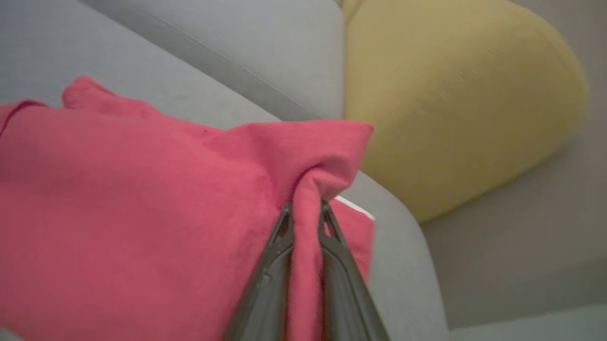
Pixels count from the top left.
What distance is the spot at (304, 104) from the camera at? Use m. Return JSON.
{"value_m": 0.47}
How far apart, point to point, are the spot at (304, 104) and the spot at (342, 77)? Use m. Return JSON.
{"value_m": 0.28}
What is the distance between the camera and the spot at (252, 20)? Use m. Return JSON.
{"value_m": 0.50}
